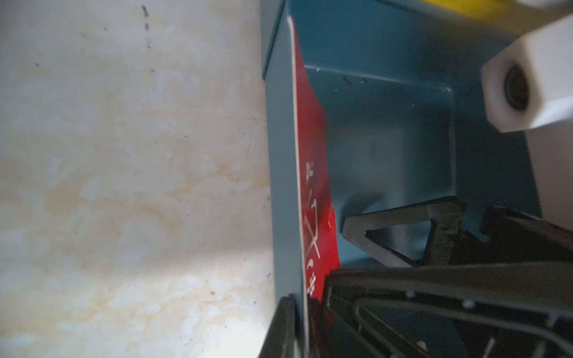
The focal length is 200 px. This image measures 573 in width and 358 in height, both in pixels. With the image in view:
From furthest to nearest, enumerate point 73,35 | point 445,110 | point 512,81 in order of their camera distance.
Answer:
1. point 445,110
2. point 73,35
3. point 512,81

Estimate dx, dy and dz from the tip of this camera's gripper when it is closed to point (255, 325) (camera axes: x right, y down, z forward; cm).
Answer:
(-2.4, 3.5, 3.8)

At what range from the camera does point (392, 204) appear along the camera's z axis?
160 mm

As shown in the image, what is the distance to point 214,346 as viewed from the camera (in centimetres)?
12.5

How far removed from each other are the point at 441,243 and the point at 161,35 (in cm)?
20.1

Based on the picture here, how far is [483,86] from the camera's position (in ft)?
0.255

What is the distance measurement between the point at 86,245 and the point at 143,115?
0.072 meters

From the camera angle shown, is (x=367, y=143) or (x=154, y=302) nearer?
(x=154, y=302)

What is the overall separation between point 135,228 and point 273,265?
0.084m

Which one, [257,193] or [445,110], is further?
[445,110]

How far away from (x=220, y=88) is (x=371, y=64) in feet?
0.333

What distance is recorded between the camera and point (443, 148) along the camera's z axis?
170mm

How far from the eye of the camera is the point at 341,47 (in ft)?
0.385

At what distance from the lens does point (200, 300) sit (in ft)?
0.403

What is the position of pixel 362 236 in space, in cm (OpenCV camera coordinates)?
(5.0, 3.2, 14.1)

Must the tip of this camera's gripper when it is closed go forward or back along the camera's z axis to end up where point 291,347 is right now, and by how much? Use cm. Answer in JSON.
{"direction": "back", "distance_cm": 2.9}

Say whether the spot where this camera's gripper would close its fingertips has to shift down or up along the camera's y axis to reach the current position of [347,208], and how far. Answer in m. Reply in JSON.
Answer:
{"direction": "up", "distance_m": 0.036}

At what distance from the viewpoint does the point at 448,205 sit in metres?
0.118

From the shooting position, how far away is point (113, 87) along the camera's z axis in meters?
0.110

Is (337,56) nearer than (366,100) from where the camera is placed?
Yes

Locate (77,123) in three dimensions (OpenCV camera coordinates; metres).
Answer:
(-0.112, -0.032, 0.105)

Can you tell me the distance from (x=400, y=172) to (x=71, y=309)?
22.0 cm

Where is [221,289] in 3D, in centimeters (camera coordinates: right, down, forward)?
(-4.5, 6.0, 12.7)

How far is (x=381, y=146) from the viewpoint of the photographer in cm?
15.4

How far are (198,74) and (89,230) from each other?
0.101 m

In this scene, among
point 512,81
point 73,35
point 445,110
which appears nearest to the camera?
point 512,81

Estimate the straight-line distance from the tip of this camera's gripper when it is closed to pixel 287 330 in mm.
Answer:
25
